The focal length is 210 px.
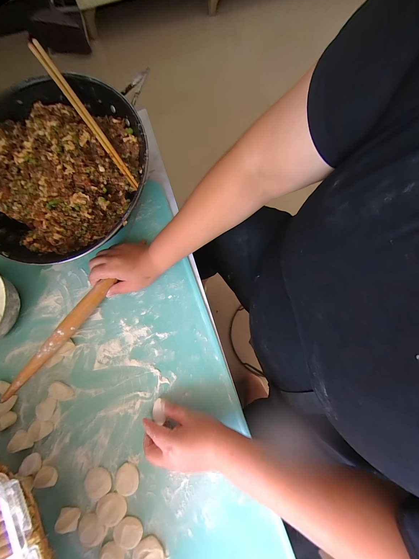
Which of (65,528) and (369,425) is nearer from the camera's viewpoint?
(369,425)

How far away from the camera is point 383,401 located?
0.498 ft

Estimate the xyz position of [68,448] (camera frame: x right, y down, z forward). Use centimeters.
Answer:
(-22.3, 26.7, 31.7)

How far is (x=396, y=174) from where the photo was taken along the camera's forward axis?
0.511 feet

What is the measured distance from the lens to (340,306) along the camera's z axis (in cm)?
18.0

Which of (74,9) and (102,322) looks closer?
(102,322)

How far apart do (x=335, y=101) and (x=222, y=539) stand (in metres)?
0.53

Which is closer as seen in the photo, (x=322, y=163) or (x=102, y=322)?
(x=322, y=163)

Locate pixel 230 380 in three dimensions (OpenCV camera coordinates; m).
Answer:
(0.034, 0.166, 0.344)

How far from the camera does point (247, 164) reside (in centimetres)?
26.4

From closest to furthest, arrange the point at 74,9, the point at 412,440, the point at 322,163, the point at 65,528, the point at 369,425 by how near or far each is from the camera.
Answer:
the point at 412,440
the point at 369,425
the point at 322,163
the point at 65,528
the point at 74,9

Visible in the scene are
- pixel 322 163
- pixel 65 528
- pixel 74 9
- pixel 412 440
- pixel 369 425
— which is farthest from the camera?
pixel 74 9

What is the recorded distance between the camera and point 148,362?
1.159 ft

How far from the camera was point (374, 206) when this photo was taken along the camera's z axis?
0.17 meters

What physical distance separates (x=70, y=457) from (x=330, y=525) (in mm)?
357

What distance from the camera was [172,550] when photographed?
0.28m

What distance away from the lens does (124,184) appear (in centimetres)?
40.0

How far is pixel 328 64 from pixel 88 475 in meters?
0.57

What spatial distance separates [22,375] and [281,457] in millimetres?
381

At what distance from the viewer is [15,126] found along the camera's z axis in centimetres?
37.6

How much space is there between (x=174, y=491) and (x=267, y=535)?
0.14m

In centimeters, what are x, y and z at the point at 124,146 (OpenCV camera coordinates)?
(-14.9, -23.0, 38.4)

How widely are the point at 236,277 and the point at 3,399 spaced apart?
17.33 inches
